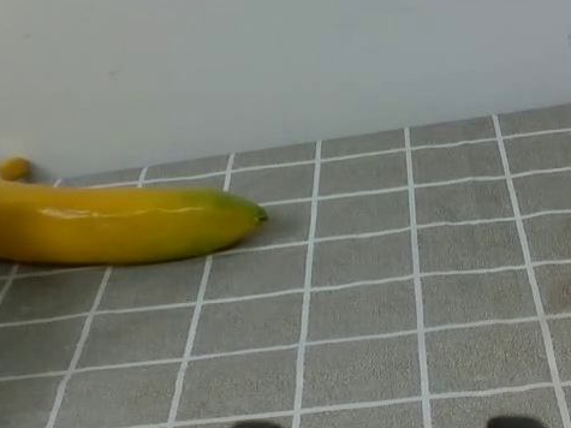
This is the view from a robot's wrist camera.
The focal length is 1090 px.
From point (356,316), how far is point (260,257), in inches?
2.7
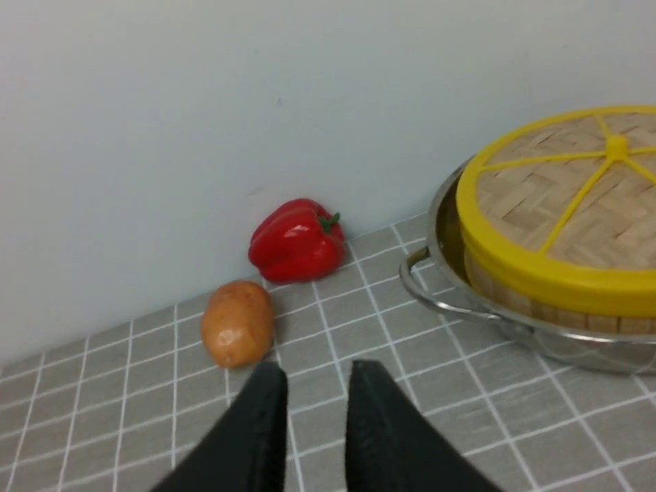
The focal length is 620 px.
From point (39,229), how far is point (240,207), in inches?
7.1
